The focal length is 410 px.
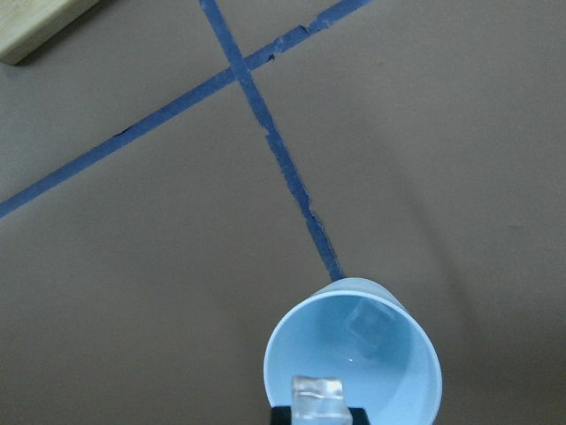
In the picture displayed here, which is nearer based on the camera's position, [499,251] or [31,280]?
[499,251]

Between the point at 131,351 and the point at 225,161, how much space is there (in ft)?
0.503

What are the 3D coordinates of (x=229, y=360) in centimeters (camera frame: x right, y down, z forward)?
(-3.7, 10.2, 27.9)

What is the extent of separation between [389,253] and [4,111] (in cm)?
30.2

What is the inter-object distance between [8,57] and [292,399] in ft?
1.029

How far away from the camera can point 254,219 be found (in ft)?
0.888

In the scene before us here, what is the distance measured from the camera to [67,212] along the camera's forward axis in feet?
0.991

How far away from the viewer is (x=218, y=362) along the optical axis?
28.1cm

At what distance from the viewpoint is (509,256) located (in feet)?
0.779

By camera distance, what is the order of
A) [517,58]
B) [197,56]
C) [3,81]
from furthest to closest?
[3,81]
[197,56]
[517,58]

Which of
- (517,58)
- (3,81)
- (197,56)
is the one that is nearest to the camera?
(517,58)

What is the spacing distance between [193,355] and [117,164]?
0.476 feet

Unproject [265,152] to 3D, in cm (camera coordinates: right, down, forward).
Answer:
(-1.2, -3.8, 26.7)

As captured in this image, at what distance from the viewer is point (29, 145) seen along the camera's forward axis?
306 millimetres

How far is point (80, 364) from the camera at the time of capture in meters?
0.306

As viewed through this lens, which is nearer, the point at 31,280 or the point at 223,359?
the point at 223,359

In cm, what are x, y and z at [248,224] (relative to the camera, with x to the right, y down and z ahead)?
(-2.4, 0.9, 27.2)

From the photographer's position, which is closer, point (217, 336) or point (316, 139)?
point (316, 139)

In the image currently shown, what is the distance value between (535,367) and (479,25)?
0.201m

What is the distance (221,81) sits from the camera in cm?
27.1

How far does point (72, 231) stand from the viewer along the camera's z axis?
302 mm

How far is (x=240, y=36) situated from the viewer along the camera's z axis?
0.877ft

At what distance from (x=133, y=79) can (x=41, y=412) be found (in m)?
0.263
